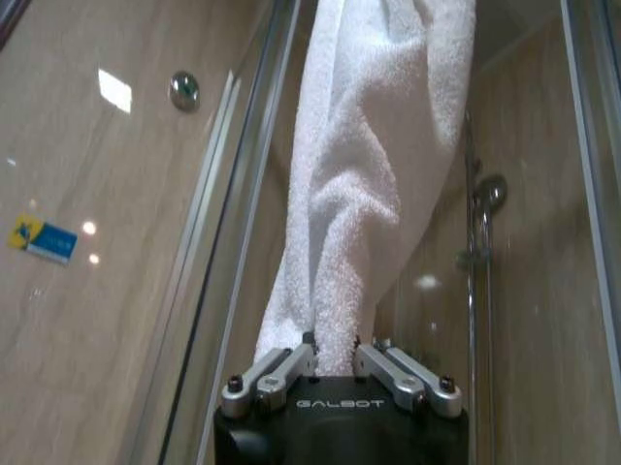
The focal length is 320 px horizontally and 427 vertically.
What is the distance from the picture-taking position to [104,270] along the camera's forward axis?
0.779m

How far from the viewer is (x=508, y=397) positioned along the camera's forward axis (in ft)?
2.739

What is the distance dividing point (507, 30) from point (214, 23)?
1.053 meters

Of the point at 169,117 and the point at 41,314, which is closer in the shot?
the point at 41,314

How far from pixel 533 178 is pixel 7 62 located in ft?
4.714

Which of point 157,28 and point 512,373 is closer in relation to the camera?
point 512,373

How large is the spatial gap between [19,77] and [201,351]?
75.2cm

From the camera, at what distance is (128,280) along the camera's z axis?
80.2cm

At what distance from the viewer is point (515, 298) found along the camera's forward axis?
0.889 m

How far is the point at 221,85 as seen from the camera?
1.066m

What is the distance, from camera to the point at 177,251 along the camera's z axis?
880mm

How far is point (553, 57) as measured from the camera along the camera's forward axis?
3.376 ft

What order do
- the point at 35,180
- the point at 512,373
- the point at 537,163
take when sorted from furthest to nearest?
the point at 537,163 → the point at 512,373 → the point at 35,180

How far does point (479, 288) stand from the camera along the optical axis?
38.61 inches

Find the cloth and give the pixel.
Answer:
[368,194]

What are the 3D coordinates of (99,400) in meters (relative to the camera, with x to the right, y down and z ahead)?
(-0.505, 0.285, 0.727)

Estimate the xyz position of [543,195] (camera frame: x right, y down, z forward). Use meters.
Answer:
(0.661, -0.092, 0.929)

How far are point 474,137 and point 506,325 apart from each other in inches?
22.47
